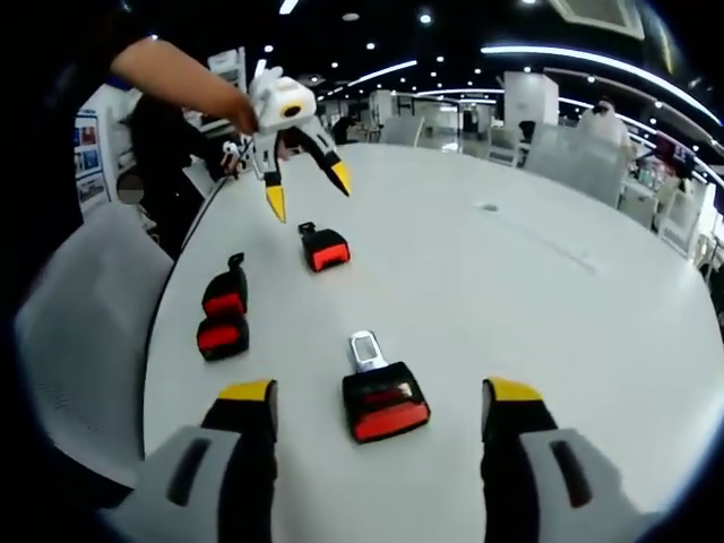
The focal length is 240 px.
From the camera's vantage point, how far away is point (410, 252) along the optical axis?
30.2 cm

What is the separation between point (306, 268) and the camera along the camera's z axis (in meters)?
0.29

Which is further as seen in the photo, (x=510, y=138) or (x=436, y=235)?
(x=510, y=138)

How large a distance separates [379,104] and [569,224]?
6.42 m

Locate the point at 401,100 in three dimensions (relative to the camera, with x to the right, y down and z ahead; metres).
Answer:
(0.795, -4.697, 5.035)

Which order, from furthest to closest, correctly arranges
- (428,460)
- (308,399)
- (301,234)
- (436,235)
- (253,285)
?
1. (301,234)
2. (436,235)
3. (253,285)
4. (308,399)
5. (428,460)

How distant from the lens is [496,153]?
97.45 inches

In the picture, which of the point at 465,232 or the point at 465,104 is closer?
the point at 465,232

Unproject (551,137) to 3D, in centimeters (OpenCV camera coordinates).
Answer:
(77.1, -59.5, 66.2)

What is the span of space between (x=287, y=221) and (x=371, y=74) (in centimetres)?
662.1

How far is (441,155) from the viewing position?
0.98 meters

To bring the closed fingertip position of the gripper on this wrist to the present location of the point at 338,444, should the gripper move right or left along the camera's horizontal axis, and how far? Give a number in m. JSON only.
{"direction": "left", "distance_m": 0.025}

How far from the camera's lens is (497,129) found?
237.2cm

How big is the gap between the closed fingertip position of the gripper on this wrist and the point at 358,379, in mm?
19

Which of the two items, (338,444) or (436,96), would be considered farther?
(436,96)

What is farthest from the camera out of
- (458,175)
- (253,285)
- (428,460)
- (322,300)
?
(458,175)

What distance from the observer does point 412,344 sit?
0.615 feet

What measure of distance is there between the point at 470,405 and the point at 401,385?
57 millimetres

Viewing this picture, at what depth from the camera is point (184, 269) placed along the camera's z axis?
33.0 centimetres

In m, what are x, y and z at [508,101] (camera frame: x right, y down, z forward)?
(2.896, -3.694, 3.349)

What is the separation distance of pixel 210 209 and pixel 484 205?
0.79 m

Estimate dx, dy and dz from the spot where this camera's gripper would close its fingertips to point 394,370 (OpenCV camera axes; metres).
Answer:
(0.011, -0.002, 0.017)

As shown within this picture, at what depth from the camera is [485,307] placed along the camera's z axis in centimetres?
21.2

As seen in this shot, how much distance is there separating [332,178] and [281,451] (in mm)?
302

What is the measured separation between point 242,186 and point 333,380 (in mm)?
990

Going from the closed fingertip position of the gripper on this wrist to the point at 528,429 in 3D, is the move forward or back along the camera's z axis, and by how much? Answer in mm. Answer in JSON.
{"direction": "back", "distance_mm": 71}

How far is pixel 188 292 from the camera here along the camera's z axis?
0.897 ft
